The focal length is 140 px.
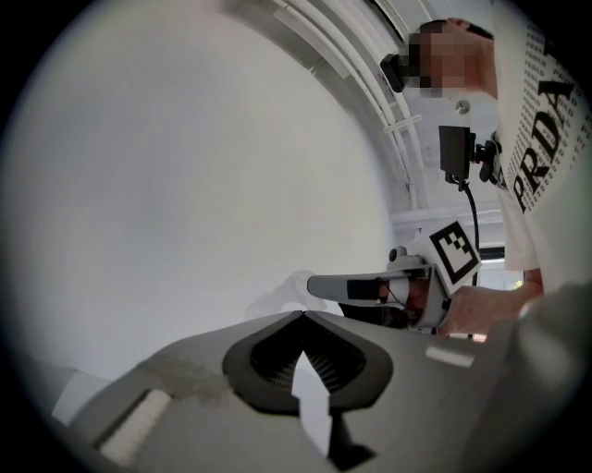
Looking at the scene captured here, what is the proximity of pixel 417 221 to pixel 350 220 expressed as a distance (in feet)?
3.875

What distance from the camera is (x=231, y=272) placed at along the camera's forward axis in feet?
1.211

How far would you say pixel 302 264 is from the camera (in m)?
0.548

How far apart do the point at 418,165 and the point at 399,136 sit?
53.0 centimetres

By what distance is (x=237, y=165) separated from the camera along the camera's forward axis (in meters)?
0.387

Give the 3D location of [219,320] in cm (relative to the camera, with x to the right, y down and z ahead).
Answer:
(-22.1, 23.3, 33.3)

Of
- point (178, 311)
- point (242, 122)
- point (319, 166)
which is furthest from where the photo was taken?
point (319, 166)

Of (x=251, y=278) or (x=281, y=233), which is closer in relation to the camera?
(x=251, y=278)

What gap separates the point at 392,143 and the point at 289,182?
1.536 m

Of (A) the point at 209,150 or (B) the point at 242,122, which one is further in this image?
(B) the point at 242,122

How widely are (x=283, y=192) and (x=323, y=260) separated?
1.145ft

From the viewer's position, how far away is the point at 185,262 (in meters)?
0.291

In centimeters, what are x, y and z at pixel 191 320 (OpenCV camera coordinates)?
(-28.0, 21.5, 28.2)

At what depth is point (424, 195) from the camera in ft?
4.493

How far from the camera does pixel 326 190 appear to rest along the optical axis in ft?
2.240

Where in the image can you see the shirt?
[546, 121]

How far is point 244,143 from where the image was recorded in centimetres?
40.1

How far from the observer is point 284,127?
0.515 metres
